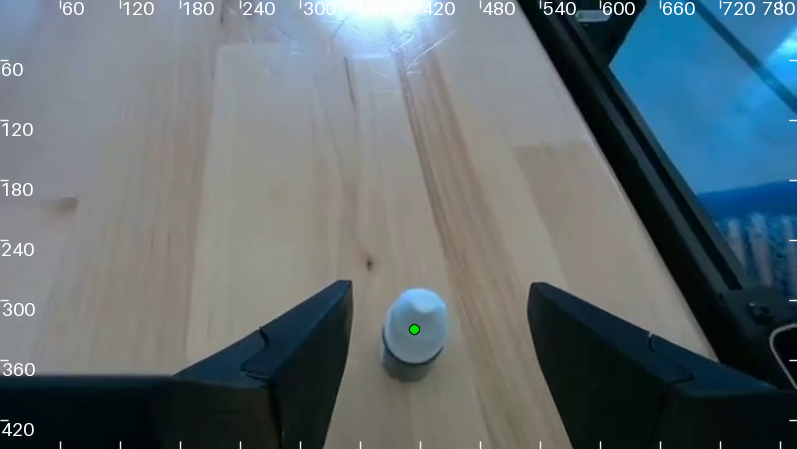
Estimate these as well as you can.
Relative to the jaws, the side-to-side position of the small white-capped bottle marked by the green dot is 0.7 centimetres to the left.
